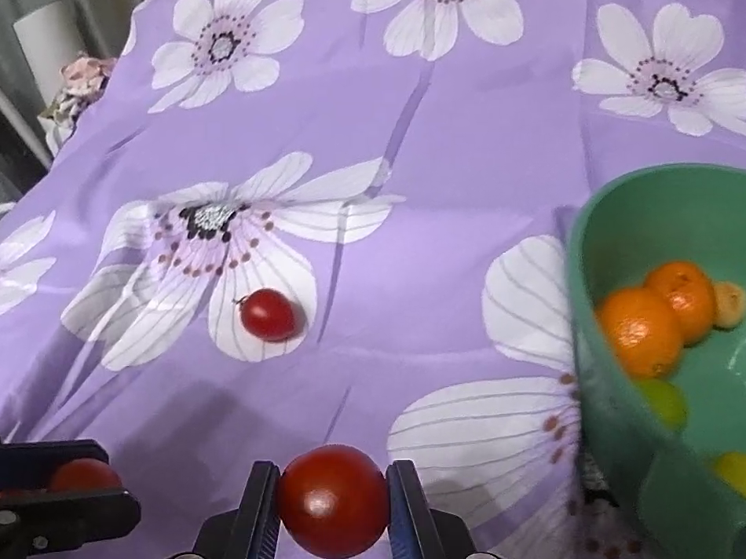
> Before I do anything, I need to know how wide the red tomato at (x=334, y=493) is. (Unit: inches) Roughly is fine.
~1 inch
> Tell me the distance from the viewpoint to the thin purple cloth at (x=373, y=121). (Unit: inches) Roughly is fine.
~17 inches
